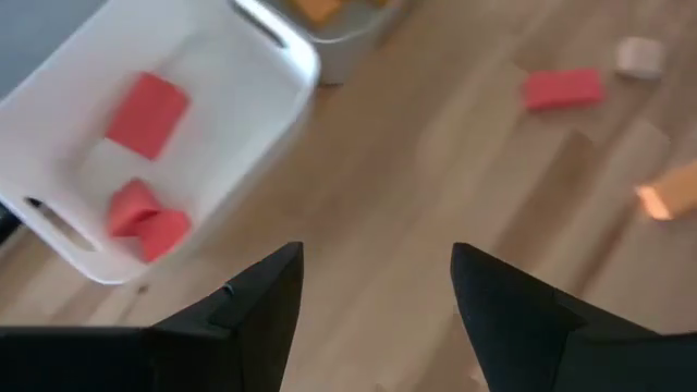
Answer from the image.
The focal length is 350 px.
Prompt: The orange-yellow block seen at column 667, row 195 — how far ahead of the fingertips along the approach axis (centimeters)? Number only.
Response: 18.0

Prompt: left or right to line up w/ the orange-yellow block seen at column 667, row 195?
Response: right

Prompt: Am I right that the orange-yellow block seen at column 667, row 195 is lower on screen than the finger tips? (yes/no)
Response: no

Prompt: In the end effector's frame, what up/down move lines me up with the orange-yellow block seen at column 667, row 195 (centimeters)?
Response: 4.1 down

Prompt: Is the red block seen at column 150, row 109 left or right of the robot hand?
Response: left

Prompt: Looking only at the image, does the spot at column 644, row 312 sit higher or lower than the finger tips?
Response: lower

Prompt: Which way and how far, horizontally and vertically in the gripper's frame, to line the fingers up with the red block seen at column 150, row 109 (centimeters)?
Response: 17.1 to the left, 2.7 up

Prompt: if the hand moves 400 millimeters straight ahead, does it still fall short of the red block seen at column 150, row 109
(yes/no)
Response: no

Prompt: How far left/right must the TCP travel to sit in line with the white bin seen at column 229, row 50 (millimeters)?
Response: 117 to the left

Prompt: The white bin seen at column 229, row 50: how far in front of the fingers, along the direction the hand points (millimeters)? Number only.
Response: 236

